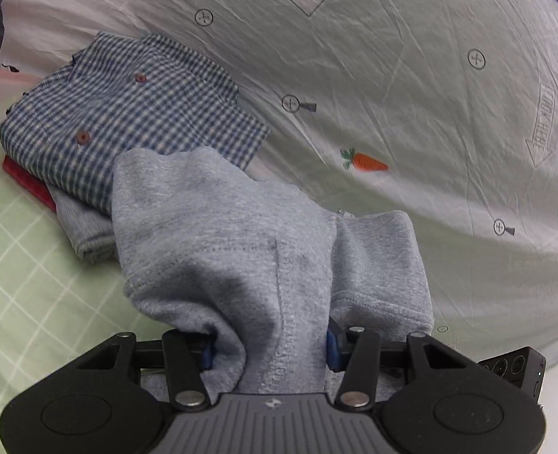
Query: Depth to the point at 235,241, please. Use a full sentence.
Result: The z-distance from the camera to the point at 235,241 is 9.8 centimetres.
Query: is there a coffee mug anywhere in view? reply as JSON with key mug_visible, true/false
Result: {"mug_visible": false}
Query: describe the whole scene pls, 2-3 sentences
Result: Grey fabric is bunched up between the black gripper's fingers in the foreground. Behind it on the left is a small pile of cloth with a blue and white checked piece on top, near a pale green surface with a light grid pattern. A wrinkled white sheet with small printed pictures, including an orange carrot, fills much of the background.
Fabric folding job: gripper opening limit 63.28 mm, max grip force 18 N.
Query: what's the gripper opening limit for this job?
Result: 63.28 mm
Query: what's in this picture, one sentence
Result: A black gripper is holding a bunched-up piece of grey fabric, with more folded cloth and a printed white sheet behind it.
